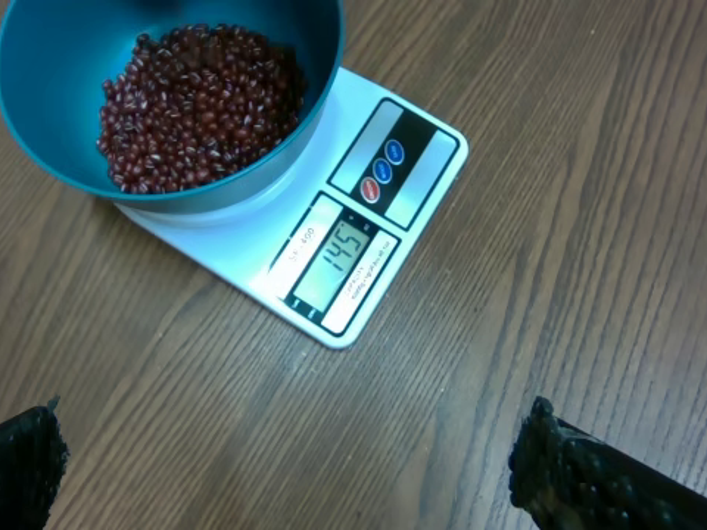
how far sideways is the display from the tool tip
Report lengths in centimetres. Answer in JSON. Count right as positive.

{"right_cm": 1.9}

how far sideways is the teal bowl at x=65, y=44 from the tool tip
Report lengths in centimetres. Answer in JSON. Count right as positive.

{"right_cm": -12.8}

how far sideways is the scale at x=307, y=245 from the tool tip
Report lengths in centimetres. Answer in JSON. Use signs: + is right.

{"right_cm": 0.6}

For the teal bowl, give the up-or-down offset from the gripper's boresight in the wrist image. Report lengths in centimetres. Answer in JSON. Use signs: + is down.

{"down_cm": -6.7}

